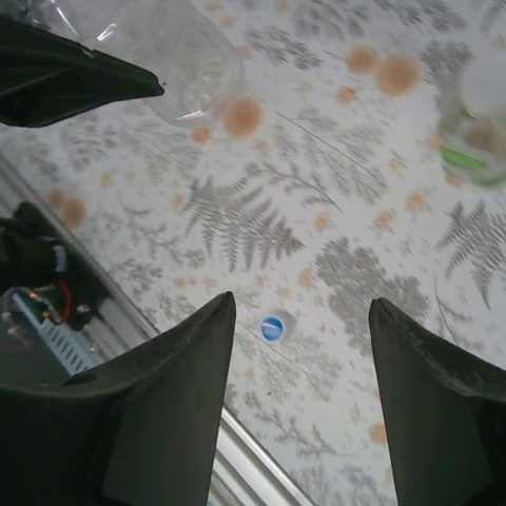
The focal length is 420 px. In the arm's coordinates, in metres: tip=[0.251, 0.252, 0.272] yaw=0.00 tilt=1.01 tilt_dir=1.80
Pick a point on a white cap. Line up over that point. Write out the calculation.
White cap: at (491, 79)
Going straight down, the gripper lands at: (400, 297)
Offset right in the image ≈ 0.075 m
Offset up in the image ≈ 0.121 m
Image right, in the arm's axes = (cos(yaw), sin(yaw)) = (cos(0.00), sin(0.00)) = (1.000, 0.000)
Image up, in the arm's axes = (-sin(yaw), cos(yaw)) = (0.000, 1.000)
Move = offset right × image right + offset up × image up = 0.075 × (1.000, 0.000) + 0.121 × (0.000, 1.000) = (0.075, 0.121) m
New position = tip + move = (0.251, 0.252) + (0.075, 0.121) = (0.326, 0.373) m
Distance to move = √(0.075² + 0.121²) = 0.142 m
Lined up before moving (within 0.02 m)? 0.142 ≥ 0.02, so no
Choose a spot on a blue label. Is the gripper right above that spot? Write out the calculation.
Blue label: at (272, 326)
Going straight down, the gripper lands at: (400, 297)
Offset right in the image ≈ -0.125 m
Offset up in the image ≈ -0.030 m
Image right, in the arm's axes = (cos(yaw), sin(yaw)) = (cos(0.00), sin(0.00)) = (1.000, 0.000)
Image up, in the arm's axes = (-sin(yaw), cos(yaw)) = (0.000, 1.000)
Move = offset right × image right + offset up × image up = -0.125 × (1.000, 0.000) + (-0.030) × (0.000, 1.000) = (-0.125, -0.030) m
New position = tip + move = (0.251, 0.252) + (-0.125, -0.030) = (0.126, 0.222) m
Distance to move = √((-0.125)² + (-0.030)²) = 0.129 m
Lined up (within 0.02 m)? 0.129 ≥ 0.02, so no
